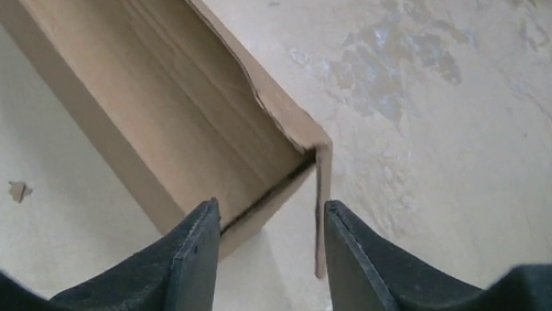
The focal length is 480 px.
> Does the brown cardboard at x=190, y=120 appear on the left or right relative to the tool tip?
left
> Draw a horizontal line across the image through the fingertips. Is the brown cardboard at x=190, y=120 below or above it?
above
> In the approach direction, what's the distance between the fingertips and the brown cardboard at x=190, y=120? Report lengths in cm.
around 4.4 cm
